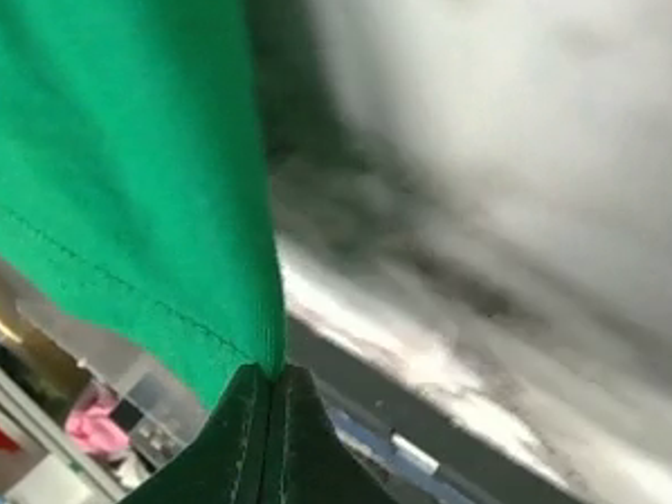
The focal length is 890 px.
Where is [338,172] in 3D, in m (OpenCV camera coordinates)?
(0.000, -0.013, 0.141)

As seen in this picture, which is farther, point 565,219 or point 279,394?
point 279,394

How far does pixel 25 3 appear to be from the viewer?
0.435ft

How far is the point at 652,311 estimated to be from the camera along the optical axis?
0.110 m

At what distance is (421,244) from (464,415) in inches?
2.48

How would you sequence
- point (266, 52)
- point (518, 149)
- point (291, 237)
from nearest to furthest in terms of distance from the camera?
point (518, 149)
point (266, 52)
point (291, 237)

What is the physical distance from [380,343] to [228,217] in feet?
0.241

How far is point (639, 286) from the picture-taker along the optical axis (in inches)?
4.24

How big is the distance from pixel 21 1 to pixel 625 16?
9.5 cm

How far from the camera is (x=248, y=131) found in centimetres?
12.0

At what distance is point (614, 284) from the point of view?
0.365 feet

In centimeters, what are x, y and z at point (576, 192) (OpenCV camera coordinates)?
(2.7, -0.7, 10.2)

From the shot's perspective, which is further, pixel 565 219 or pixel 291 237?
pixel 291 237

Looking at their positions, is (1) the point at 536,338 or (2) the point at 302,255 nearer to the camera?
(1) the point at 536,338

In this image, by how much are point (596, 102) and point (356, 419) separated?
0.188 m

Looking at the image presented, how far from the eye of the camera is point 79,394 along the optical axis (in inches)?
101.18

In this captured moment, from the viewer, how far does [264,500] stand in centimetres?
8.9

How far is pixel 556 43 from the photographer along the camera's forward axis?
0.086 meters

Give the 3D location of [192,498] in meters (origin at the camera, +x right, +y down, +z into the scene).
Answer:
(-0.015, 0.025, 0.088)

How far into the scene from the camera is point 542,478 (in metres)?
0.188

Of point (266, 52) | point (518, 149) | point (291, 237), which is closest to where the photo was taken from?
point (518, 149)

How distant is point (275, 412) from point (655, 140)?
6.1cm

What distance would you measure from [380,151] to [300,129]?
1.8cm
